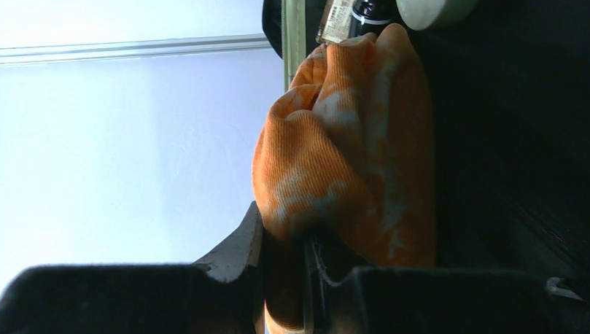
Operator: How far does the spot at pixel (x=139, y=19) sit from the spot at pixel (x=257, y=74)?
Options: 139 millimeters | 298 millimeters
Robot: 298 millimeters
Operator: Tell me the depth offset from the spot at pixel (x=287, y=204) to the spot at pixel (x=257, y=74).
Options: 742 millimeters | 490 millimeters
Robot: 742 millimeters
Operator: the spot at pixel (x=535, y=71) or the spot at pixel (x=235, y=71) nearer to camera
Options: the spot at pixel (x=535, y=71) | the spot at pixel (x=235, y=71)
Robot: the spot at pixel (x=535, y=71)
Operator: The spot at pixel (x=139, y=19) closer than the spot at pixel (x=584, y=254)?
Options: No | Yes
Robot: No
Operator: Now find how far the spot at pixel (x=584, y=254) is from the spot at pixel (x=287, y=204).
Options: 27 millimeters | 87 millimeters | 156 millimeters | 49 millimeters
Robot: 156 millimeters
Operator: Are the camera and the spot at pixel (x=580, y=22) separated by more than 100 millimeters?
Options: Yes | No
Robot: Yes
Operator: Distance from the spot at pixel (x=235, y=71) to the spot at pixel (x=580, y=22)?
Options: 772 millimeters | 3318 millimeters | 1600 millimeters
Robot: 772 millimeters
